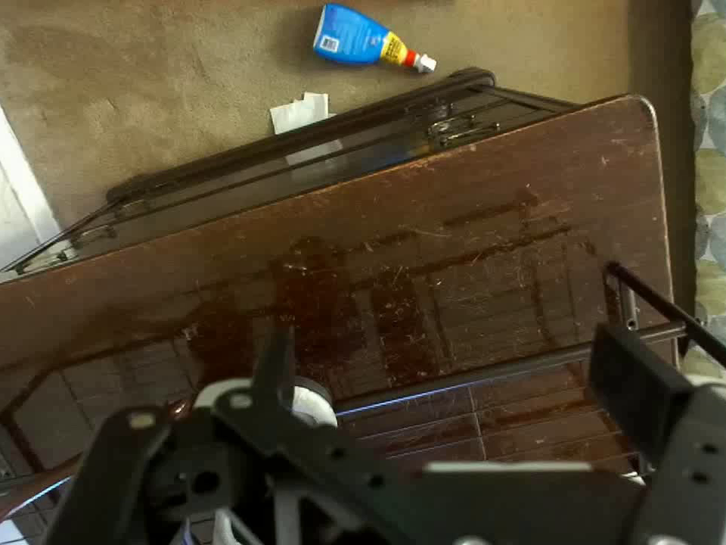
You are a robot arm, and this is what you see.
(1) If I'm looking through this camera, how far away is the point at x=645, y=84, in millimetres? Return JSON.
Solution: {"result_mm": 1160}
(2) Which object lies further away from the lens, the point at x=356, y=120 or the point at x=455, y=185? Return JSON.
Solution: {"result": "point at x=356, y=120"}
(3) Report the point-to-point distance between the point at x=617, y=288 and the point at x=54, y=471. [millimetres] Return JSON.
Solution: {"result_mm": 630}
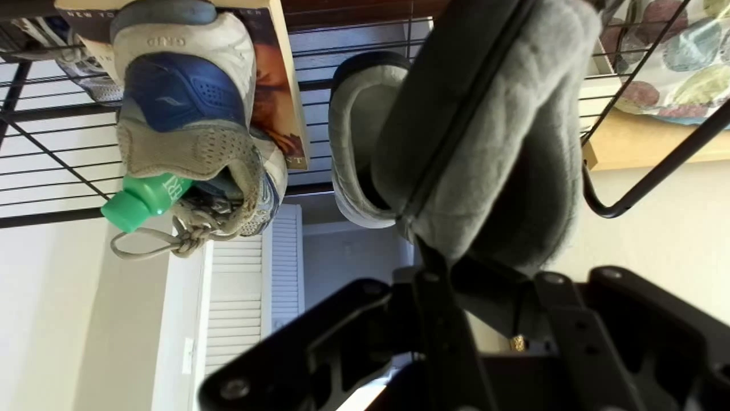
(4) If I'm looking through this camera, how far away is the point at x=530, y=338, in millimetres? Return JSON.
Solution: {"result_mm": 96}
(5) Which object lies further away from the lens, the point at x=136, y=93 or the point at x=428, y=158? Return JSON.
Solution: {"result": "point at x=136, y=93"}
(6) Report the point-to-point distance between the point at x=478, y=72 and the point at x=134, y=155. [millimetres] Return JSON.
Solution: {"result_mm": 201}
